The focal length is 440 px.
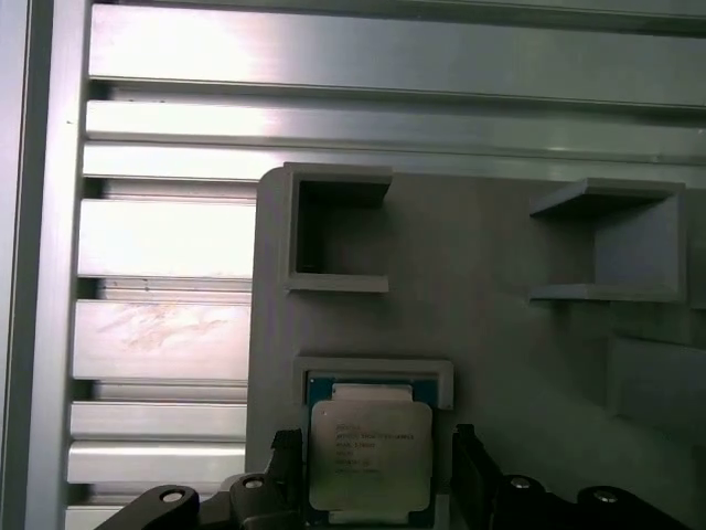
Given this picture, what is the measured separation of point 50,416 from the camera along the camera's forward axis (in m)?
0.170

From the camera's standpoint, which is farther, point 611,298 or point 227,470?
point 227,470

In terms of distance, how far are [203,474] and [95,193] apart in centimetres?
12.1

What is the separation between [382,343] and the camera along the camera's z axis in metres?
0.170

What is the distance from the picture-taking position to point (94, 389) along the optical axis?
17.4cm

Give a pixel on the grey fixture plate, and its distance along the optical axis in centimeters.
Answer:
[496,332], 17.3 centimeters

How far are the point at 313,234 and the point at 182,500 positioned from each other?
0.100m

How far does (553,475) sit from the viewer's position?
6.76 inches

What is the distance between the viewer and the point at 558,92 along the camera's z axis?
0.185 meters

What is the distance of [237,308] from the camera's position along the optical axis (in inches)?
6.89

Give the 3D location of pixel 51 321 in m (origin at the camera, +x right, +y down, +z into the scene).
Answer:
(-0.118, 0.021, 0.171)

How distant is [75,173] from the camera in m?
0.174

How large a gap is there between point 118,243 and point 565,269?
0.588 feet

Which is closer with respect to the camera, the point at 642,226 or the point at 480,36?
the point at 642,226

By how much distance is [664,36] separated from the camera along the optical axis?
7.45 inches

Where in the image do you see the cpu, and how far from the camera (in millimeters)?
[370, 453], 151 millimeters

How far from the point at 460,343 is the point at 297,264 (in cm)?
7.6

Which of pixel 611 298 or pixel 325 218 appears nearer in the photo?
pixel 611 298

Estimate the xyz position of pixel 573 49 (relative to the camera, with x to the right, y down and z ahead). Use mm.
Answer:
(95, -95, 186)
